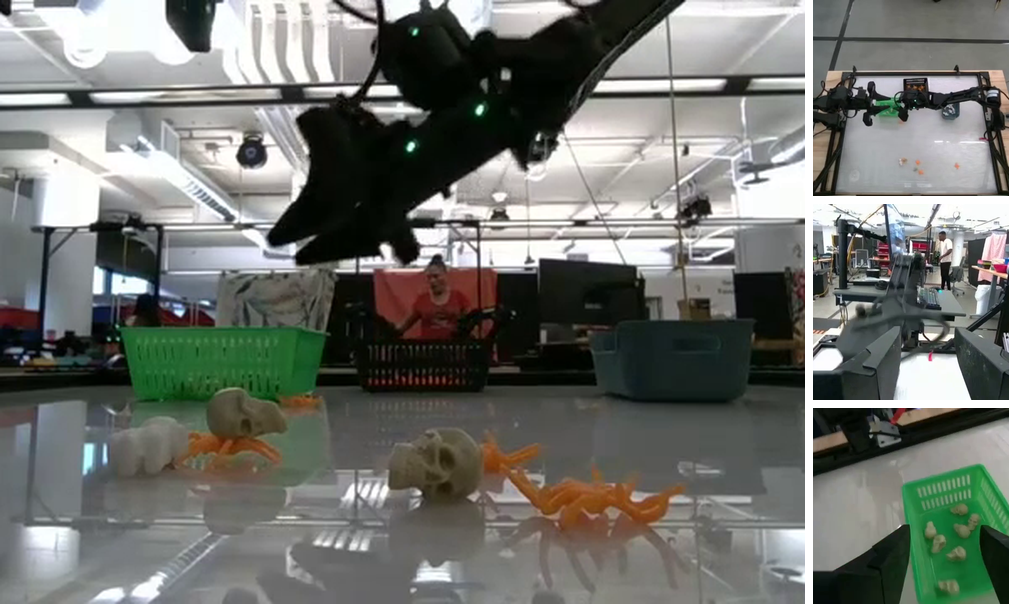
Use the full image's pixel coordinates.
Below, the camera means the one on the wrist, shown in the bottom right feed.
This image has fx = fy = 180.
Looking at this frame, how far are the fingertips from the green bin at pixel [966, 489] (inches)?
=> 6.3 inches
